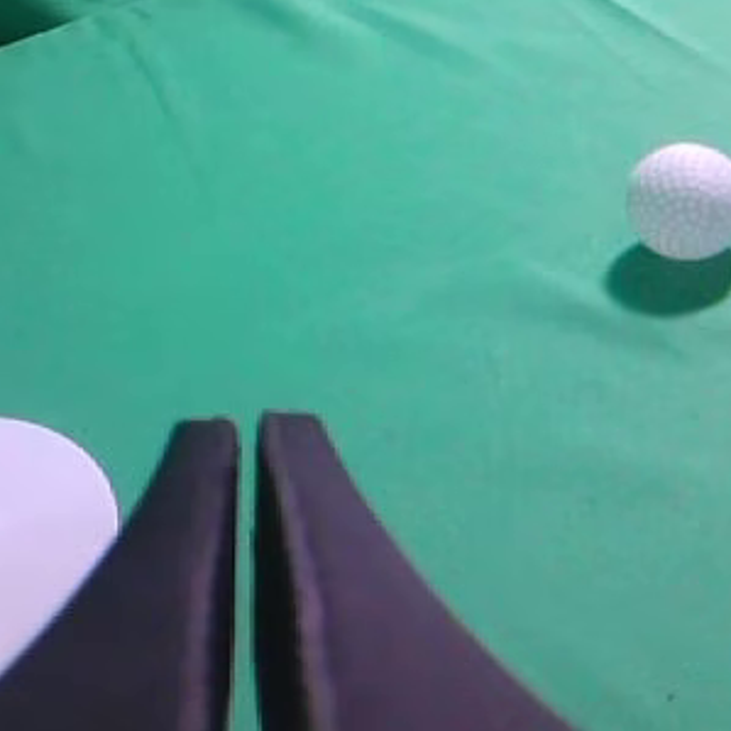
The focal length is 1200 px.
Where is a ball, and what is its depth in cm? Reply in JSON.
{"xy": [688, 196], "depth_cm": 40.4}
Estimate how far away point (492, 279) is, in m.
0.44
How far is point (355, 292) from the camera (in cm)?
45.6
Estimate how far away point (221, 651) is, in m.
0.08
